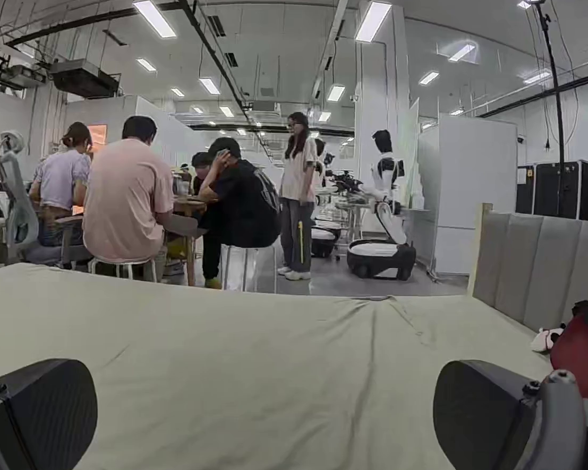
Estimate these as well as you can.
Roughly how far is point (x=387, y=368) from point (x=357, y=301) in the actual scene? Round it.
45 centimeters
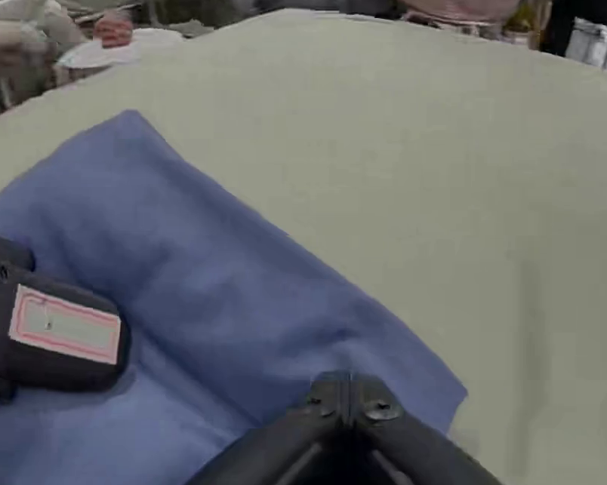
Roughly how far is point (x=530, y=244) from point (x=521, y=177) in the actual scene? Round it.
11 centimeters
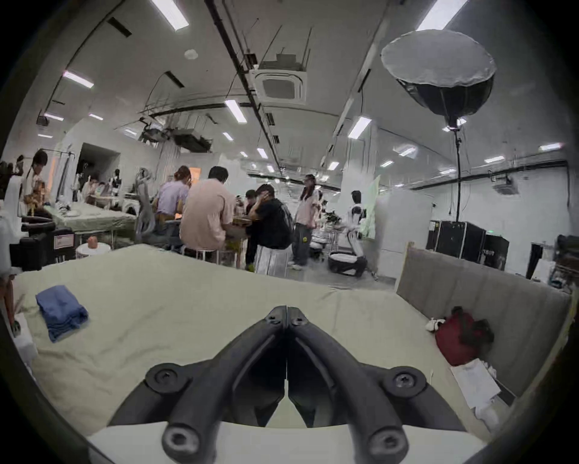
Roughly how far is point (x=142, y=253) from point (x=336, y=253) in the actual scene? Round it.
291 centimeters
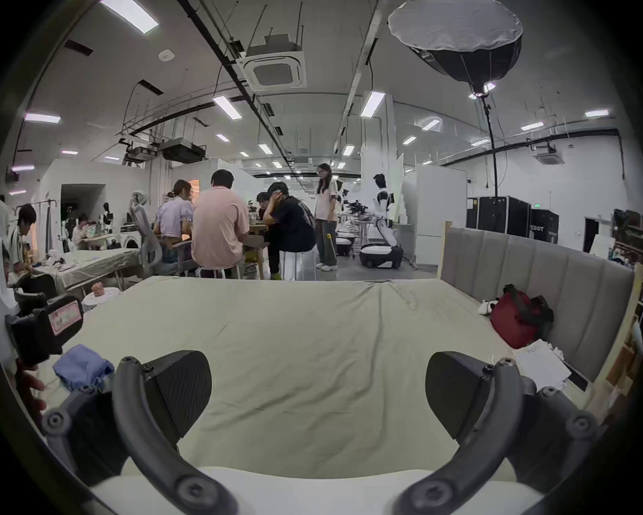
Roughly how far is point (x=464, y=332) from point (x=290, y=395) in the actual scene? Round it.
63 centimeters
